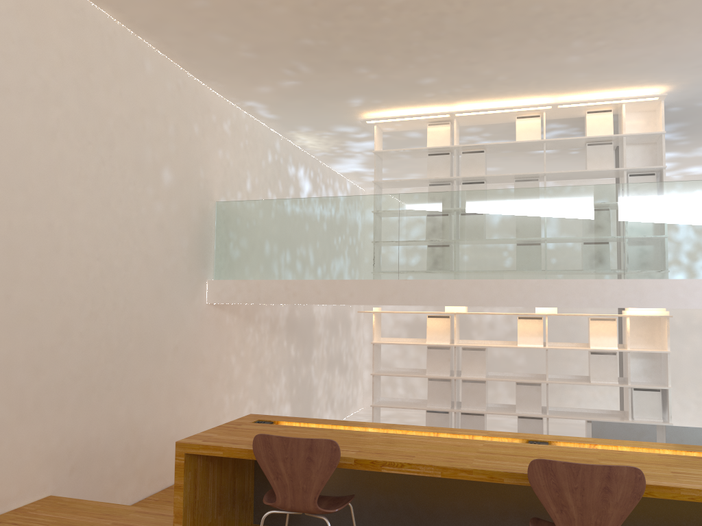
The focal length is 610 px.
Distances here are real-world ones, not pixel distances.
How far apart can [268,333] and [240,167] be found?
1944mm

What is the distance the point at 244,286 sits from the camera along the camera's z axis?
5.64 metres

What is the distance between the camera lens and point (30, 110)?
149 inches

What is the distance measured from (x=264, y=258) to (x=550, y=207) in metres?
2.60

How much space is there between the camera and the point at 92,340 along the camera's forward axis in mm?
4281

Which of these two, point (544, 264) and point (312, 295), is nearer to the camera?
point (544, 264)

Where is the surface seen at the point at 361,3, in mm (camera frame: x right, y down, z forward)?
(76, -1852, 4327)

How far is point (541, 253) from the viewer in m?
4.98

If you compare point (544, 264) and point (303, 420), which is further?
point (544, 264)

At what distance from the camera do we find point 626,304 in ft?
15.3

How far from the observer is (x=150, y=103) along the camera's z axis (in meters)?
4.95

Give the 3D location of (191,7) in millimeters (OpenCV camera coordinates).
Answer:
(-1155, -1851, 4407)

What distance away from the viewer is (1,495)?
140 inches

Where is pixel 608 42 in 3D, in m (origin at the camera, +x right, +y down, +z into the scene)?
(2.01, -1.72, 4.74)

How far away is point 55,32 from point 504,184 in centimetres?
774

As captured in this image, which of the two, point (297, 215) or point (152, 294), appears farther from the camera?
point (297, 215)

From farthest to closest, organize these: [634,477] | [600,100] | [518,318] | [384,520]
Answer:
[518,318]
[600,100]
[384,520]
[634,477]

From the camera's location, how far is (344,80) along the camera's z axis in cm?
560

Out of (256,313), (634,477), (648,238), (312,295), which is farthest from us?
(256,313)

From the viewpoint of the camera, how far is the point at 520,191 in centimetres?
507

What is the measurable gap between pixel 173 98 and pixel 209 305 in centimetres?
191

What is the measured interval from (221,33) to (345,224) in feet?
6.24

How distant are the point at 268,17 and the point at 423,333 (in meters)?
6.94
